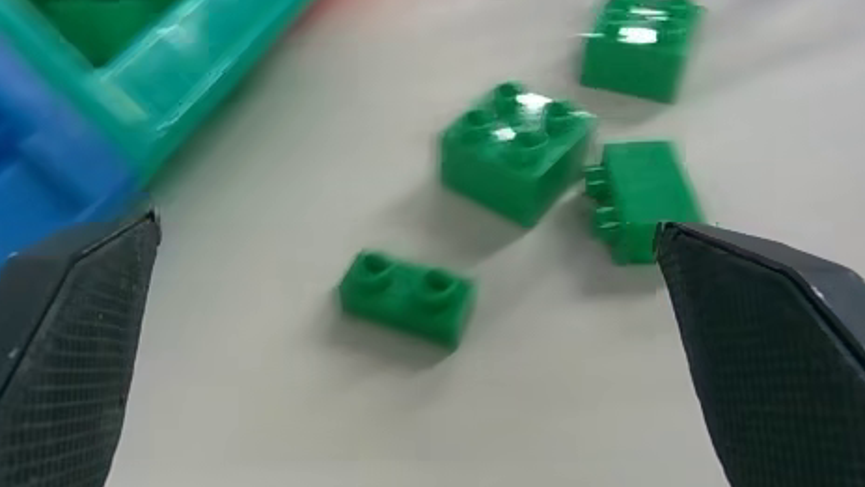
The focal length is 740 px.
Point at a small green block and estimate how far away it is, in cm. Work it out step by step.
Pixel: (418, 299)
Edge pixels: (348, 273), (467, 317)
Span in the image = √((467 − 348)² + (317 − 273)²) = 127 px
Real span ≈ 3.0 cm
Distance from the camera = focal length × real span ÷ span in the image = 740 × 3.0 ÷ 127 = 17.5 cm
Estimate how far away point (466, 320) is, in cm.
17.6
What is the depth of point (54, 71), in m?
0.179
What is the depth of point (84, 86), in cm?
18.2
